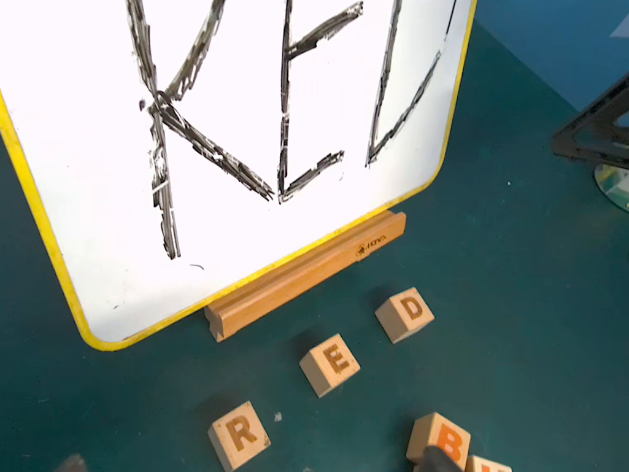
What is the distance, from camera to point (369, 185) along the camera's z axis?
0.325 m

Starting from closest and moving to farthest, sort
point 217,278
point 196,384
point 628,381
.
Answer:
point 217,278 → point 196,384 → point 628,381

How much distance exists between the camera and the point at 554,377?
409 mm

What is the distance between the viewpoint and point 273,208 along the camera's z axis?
0.276 m

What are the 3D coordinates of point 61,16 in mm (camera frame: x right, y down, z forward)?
(-105, -85, 153)

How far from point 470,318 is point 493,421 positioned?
0.081 m

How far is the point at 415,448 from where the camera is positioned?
0.320m

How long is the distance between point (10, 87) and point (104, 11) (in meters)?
0.050

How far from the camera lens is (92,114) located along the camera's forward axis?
0.177 m

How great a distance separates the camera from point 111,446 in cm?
26.1

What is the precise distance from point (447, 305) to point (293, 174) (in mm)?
214

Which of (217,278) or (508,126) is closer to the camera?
(217,278)

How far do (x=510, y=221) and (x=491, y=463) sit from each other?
0.829ft

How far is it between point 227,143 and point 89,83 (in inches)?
3.17

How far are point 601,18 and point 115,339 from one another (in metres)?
0.693

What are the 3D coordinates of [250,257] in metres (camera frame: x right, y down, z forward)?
(-0.046, 0.014, 0.282)

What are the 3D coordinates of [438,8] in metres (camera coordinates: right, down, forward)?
(0.080, -0.144, 0.289)

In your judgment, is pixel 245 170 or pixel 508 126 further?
pixel 508 126

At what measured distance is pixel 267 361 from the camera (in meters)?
0.324

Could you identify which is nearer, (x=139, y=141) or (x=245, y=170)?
(x=139, y=141)

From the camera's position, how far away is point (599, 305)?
0.471 m

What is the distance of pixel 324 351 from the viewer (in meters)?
0.316

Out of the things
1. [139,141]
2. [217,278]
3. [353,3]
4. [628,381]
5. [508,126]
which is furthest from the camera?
[508,126]
